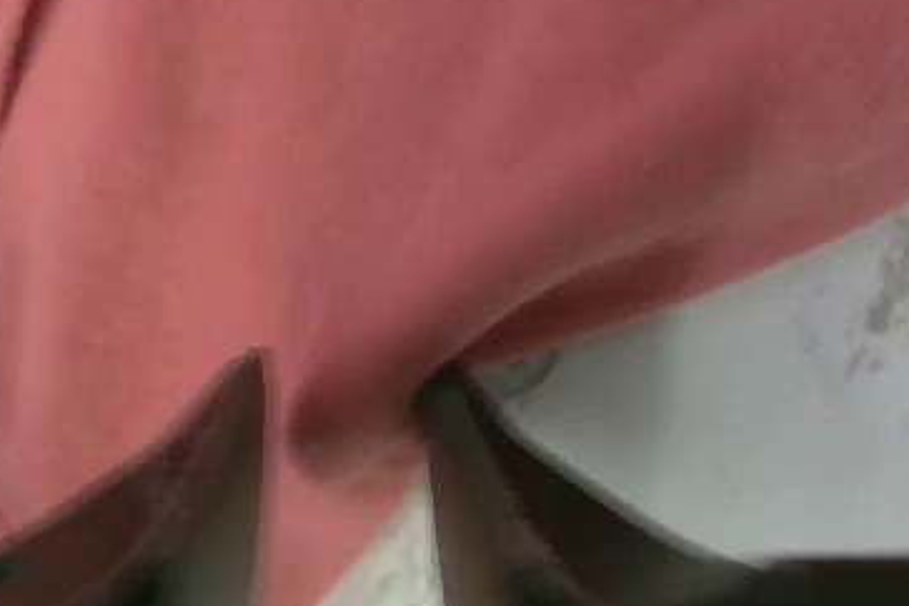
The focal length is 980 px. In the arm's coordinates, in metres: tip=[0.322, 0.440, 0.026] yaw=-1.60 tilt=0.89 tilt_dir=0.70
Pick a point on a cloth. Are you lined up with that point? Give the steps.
Cloth: pixel (359, 16)
Where the gripper would land if lowered vertically: (345, 381)
Error right in the picture ≈ -0.002 m
Error up in the picture ≈ 0.054 m
Picture right, in the arm's axes = (cos(yaw), sin(yaw)) = (cos(-1.60), sin(-1.60)) = (-0.029, -1.000)
Picture up, in the arm's axes = (-sin(yaw), cos(yaw)) = (1.000, -0.029)
Move = error right × picture right + error up × picture up = -0.002 × (-0.029, -1.000) + 0.054 × (1.000, -0.029) = (0.054, 0.000) m
Goal = tip + move = (0.322, 0.440) + (0.054, 0.000) = (0.376, 0.440) m
Distance to move = √(0.054² + 0.000²) = 0.054 m
Lined up (within 0.02 m)? 0.054 ≥ 0.02, so no
